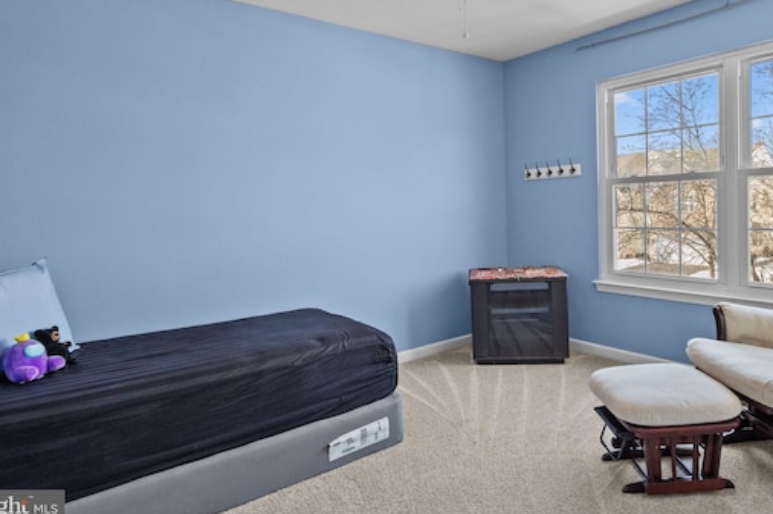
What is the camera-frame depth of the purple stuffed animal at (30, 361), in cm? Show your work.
Opposite edges: (15, 336), (63, 368)
Physical size across the line of sight ≈ 22.3 cm
Apparent size = √((63 − 15)² + (368 − 336)²) = 58 px
Focal length ≈ 510 px
Depth = focal length × physical size / apparent size = 510 × 22.3 / 58 = 196.1 cm
